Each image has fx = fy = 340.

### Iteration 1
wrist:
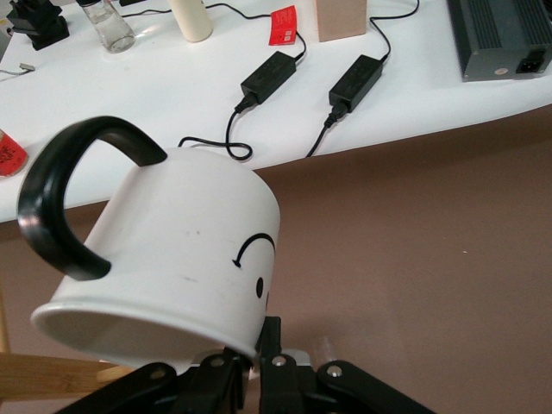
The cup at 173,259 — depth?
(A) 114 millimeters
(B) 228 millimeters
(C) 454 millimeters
A

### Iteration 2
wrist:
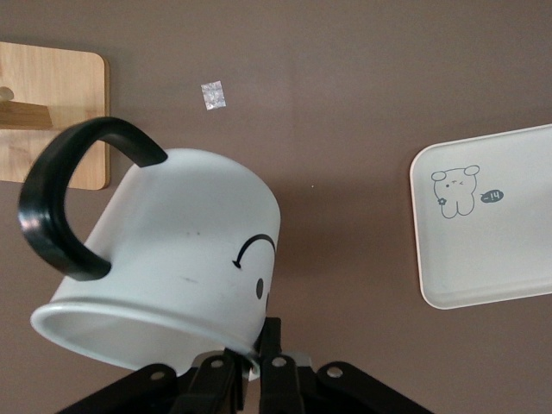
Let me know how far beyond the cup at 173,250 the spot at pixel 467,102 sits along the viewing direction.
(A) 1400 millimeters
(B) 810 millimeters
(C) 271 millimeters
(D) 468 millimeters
C
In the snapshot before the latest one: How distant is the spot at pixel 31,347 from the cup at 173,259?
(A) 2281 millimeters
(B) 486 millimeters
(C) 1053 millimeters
B
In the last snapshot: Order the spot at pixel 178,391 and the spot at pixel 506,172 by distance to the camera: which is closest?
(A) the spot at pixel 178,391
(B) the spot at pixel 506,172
A
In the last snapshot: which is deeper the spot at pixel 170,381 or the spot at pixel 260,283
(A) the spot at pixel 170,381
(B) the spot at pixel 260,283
B
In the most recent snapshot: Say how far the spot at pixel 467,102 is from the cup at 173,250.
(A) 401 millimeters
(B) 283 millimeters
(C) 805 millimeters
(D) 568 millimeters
A
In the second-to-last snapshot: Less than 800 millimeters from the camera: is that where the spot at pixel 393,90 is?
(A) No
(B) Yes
B
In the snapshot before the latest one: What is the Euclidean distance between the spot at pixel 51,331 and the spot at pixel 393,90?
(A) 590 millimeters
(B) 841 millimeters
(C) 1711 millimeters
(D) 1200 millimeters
A
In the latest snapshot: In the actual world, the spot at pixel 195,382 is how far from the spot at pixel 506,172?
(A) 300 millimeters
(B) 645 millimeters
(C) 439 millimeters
C
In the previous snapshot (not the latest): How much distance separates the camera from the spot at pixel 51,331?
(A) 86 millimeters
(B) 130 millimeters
B
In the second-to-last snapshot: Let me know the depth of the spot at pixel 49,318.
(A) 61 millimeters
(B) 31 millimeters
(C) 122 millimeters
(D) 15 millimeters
C
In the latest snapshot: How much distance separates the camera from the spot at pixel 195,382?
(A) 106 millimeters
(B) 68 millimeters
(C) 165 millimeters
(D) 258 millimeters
A
